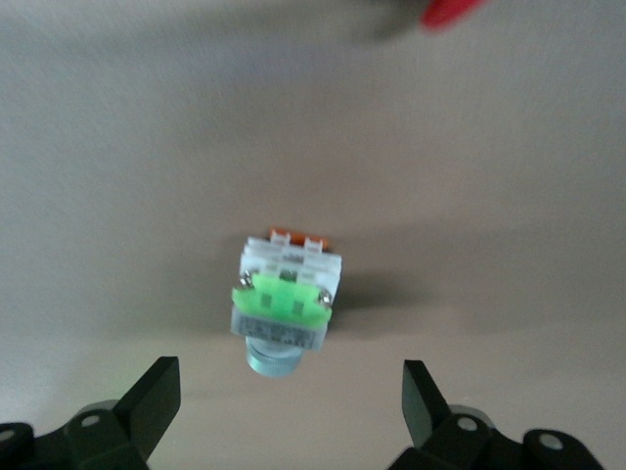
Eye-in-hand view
Q1. In this image, is the green button @ (284, 305) less than 2 cm from the tips of the fingers?
A1. No.

